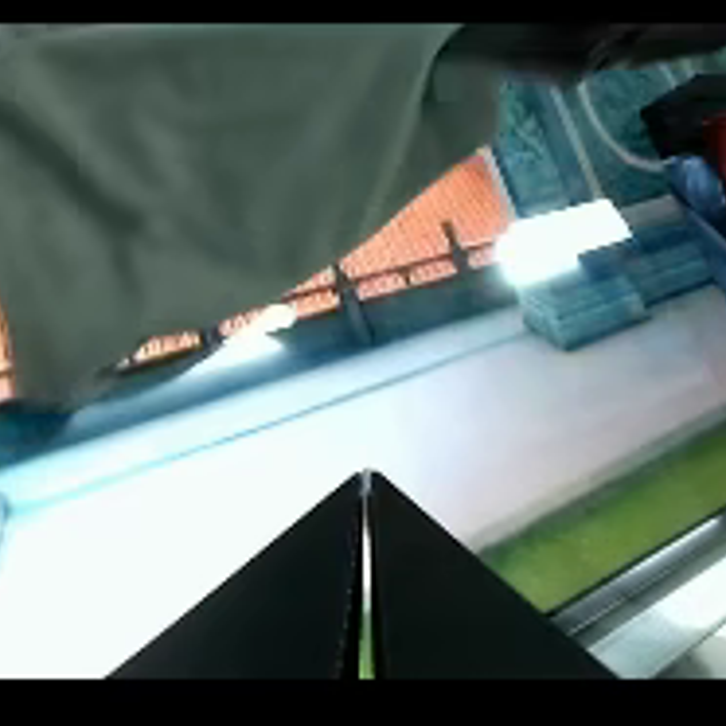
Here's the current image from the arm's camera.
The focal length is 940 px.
how far behind the spot at (431, 470), depth-wise, is the spot at (724, 642)?
Options: 5.4 centimeters | 1.8 centimeters | 9.2 centimeters | 3.1 centimeters
=> 9.2 centimeters
how far behind the spot at (119, 380), depth-wise, is the spot at (712, 286)?
Options: 27.3 centimeters | 43.6 centimeters
=> 27.3 centimeters
how far behind the spot at (146, 474), depth-wise, is the spot at (544, 458)?
Options: 30.9 centimeters | 65.8 centimeters | 14.5 centimeters
=> 14.5 centimeters
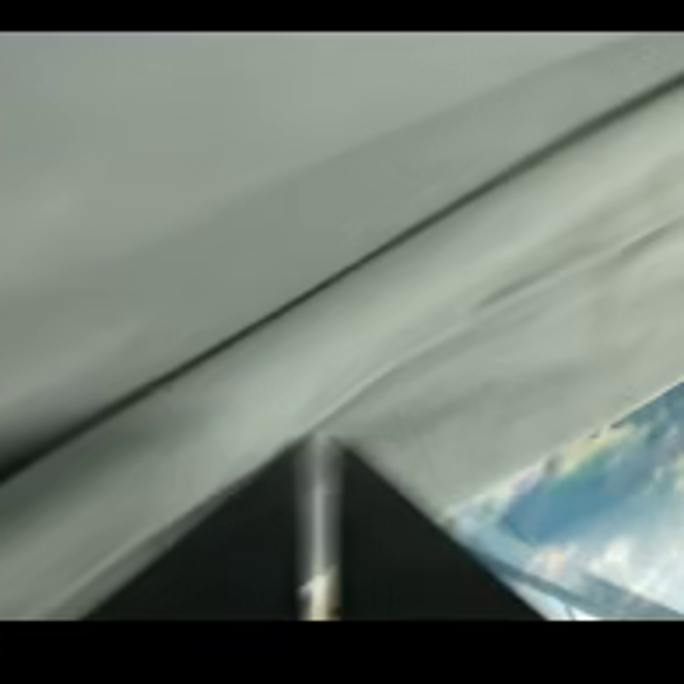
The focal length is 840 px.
how far behind the spot at (47, 166), depth-wise, is the spot at (580, 166)?
Options: 7.1 centimeters | 1.9 centimeters | 3.7 centimeters | 1.0 centimeters
=> 7.1 centimeters
how far behind the spot at (135, 303), depth-wise, is the spot at (605, 138)?
Options: 4.7 centimeters | 3.0 centimeters
=> 4.7 centimeters
